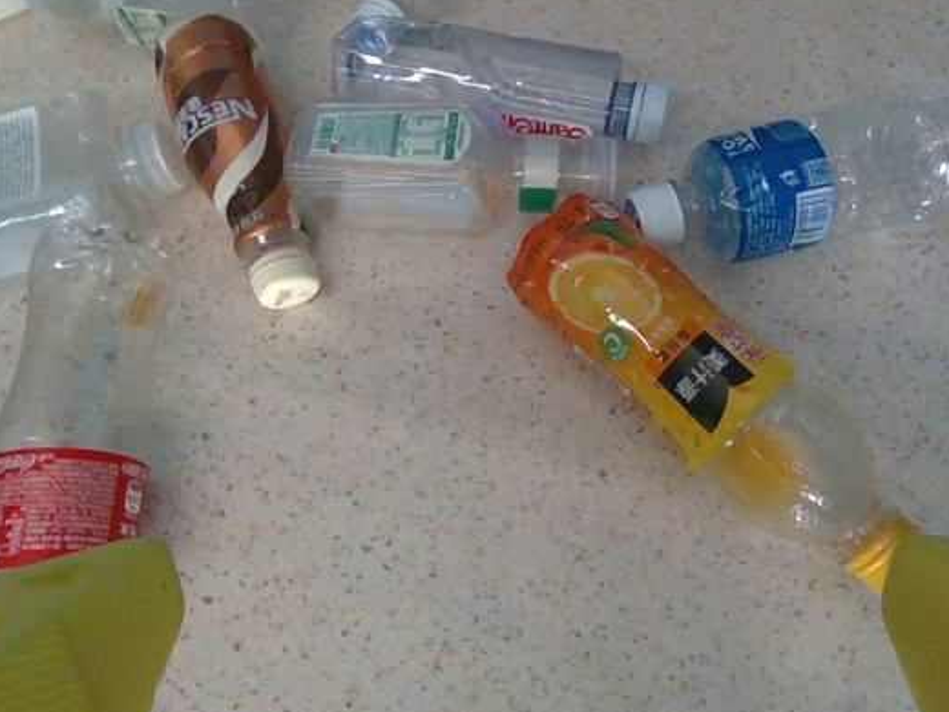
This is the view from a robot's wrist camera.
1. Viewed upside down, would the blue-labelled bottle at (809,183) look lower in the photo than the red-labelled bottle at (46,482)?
yes
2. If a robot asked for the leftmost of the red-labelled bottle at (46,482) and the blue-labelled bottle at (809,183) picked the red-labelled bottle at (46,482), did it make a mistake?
no
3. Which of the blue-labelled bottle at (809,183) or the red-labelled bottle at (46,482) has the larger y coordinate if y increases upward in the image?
the blue-labelled bottle
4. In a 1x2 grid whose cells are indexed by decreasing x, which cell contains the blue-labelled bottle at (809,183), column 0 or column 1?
column 0
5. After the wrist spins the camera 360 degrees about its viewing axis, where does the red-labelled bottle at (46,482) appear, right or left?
left
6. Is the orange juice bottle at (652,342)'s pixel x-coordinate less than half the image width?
no
